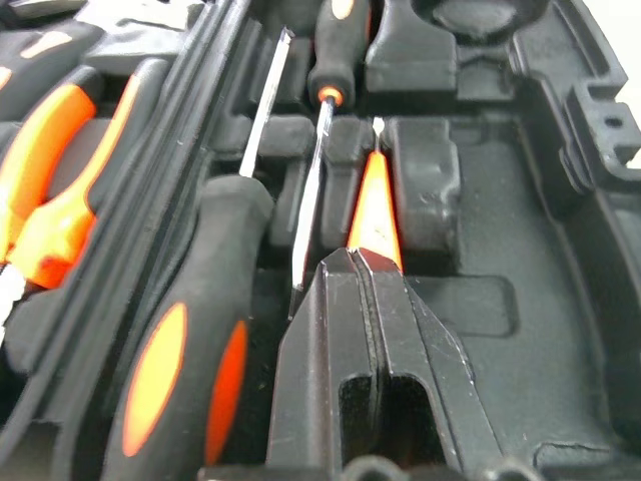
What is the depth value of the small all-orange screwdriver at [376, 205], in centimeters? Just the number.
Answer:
11.9
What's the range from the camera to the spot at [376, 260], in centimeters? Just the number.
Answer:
12.0
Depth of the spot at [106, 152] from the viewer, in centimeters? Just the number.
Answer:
13.6
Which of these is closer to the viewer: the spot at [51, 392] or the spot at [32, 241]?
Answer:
spot at [51, 392]
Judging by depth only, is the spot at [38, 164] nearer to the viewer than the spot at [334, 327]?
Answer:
No
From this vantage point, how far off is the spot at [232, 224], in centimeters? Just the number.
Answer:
11.4
